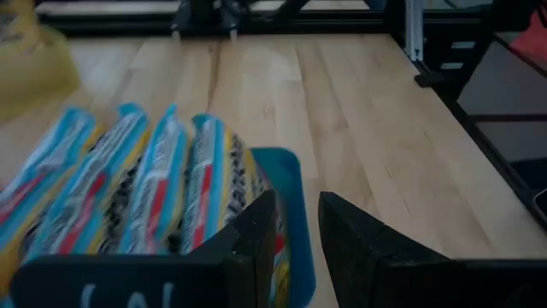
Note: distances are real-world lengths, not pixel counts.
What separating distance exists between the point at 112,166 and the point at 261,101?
250 millimetres

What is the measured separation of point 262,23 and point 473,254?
491 mm

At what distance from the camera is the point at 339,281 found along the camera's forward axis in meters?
0.083

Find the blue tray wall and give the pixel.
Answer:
[291, 213]

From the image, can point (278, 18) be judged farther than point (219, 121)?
Yes

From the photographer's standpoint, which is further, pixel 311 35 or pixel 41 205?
pixel 311 35

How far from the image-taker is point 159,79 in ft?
1.407

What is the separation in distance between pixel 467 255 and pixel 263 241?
253 millimetres

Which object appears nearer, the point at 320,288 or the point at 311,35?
the point at 320,288

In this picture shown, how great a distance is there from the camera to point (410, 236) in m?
0.254

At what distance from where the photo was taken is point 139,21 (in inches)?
21.32

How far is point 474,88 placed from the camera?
75.22 inches

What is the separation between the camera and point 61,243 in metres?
0.132

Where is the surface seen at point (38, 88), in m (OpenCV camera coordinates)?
(-0.342, -0.098, 0.395)

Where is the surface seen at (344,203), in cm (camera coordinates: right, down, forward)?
(2.3, 1.5, 9.2)

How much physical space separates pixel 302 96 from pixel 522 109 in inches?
81.45

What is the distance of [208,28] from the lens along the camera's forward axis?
51.5 cm

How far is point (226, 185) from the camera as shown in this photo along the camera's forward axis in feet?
0.519
